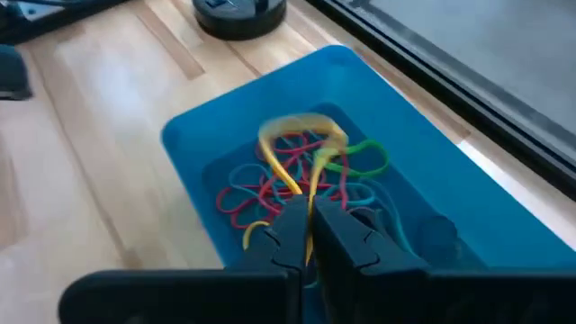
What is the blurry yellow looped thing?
It looks like a yellow rubber band.
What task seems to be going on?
Picking up rubber bands
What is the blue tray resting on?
A light wooden surface
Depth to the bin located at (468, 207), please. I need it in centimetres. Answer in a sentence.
I'd say 23.2 centimetres.
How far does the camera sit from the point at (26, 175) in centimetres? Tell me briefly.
Maybe 28.9 centimetres.
